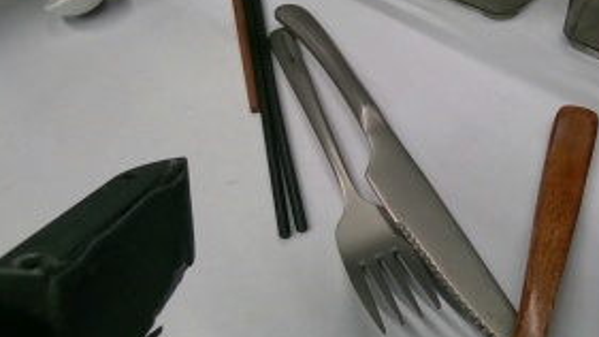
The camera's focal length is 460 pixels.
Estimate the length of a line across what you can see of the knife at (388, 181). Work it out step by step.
True size ≈ 1.9 cm
Edge pixels: (375, 191), (414, 164)
Size in pixels = √((414 − 375)² + (191 − 164)²) = 47 px
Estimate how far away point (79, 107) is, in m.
0.252
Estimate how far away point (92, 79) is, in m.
0.267
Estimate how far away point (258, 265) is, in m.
0.168
